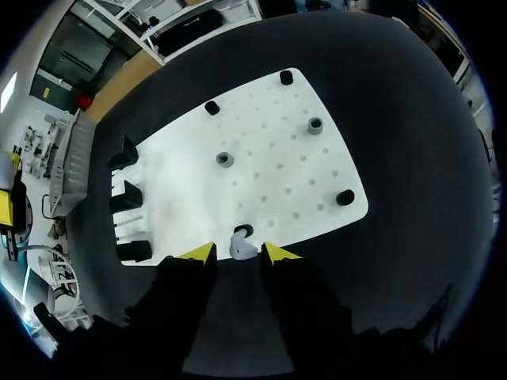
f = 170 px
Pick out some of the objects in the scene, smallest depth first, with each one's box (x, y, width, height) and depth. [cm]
1. gray hollow cylinder: [308, 117, 15, 18]; 12.1 cm
2. white board: [112, 68, 256, 197]; 13.3 cm
3. black plastic bracket: [116, 241, 36, 21]; 13.8 cm
4. gray hollow cylinder: [216, 152, 18, 16]; 13.9 cm
5. black plastic bracket: [110, 180, 33, 34]; 15.1 cm
6. black plastic bracket: [109, 135, 30, 36]; 16.9 cm

